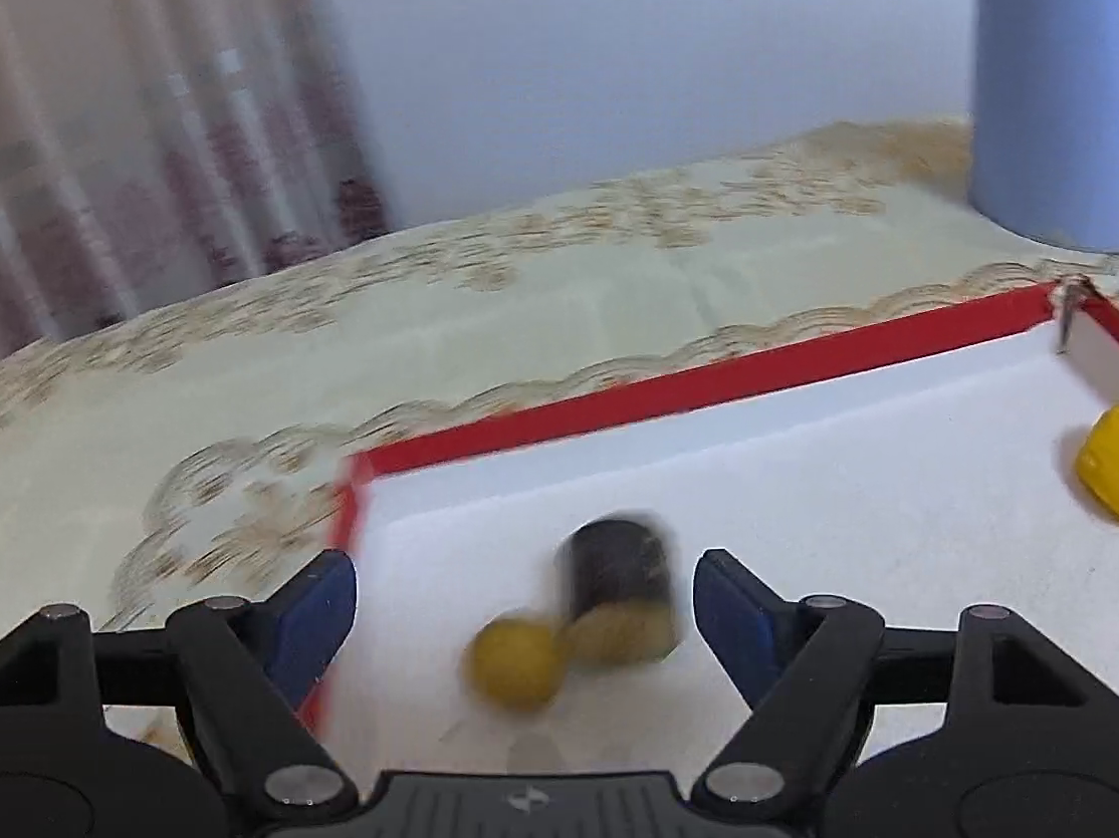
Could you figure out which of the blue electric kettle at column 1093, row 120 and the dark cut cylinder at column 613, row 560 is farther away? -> The blue electric kettle
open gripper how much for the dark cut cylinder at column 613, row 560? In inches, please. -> Around 1.3 in
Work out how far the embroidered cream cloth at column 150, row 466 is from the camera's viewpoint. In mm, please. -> Around 379 mm
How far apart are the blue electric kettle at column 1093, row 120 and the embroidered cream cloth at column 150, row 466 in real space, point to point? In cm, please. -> Around 55.9 cm
